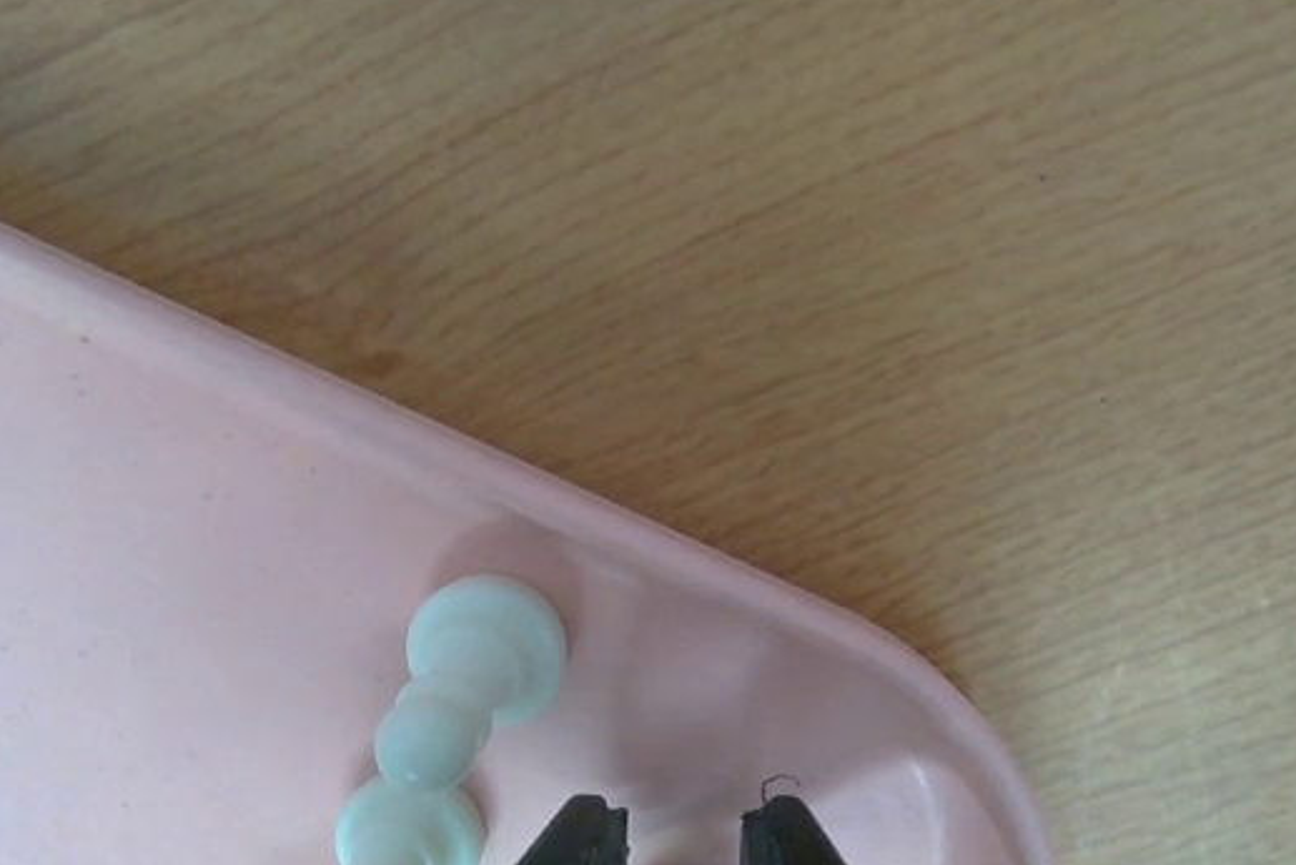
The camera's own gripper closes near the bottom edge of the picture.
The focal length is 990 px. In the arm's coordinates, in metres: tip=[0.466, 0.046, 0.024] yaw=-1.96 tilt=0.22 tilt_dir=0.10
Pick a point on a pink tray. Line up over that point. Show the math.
Pink tray: at (129, 658)
Spot straight below the gripper: (700, 805)
Gap right in the image ≈ -0.063 m
Gap up in the image ≈ 0.014 m
Image right, in the arm's axes = (cos(yaw), sin(yaw)) = (cos(-1.96), sin(-1.96)) = (-0.379, -0.925)
Image up, in the arm's axes = (-sin(yaw), cos(yaw)) = (0.925, -0.379)
Move = gap right × image right + gap up × image up = -0.063 × (-0.379, -0.925) + 0.014 × (0.925, -0.379) = (0.037, 0.053) m
New position = tip + move = (0.466, 0.046) + (0.037, 0.053) = (0.503, 0.099) m
Length of the move = √(0.037² + 0.053²) = 0.065 m
Lined up to begin with (within 0.02 m)? 0.065 ≥ 0.02, so no
